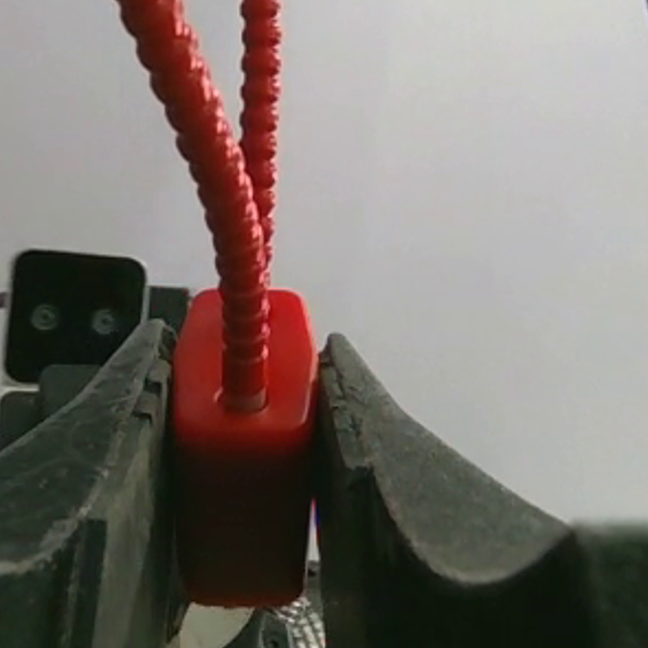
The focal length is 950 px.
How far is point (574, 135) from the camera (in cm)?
80.2
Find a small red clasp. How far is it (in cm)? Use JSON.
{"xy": [240, 451], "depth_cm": 11.3}
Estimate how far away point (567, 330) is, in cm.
81.4
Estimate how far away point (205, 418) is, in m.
0.114
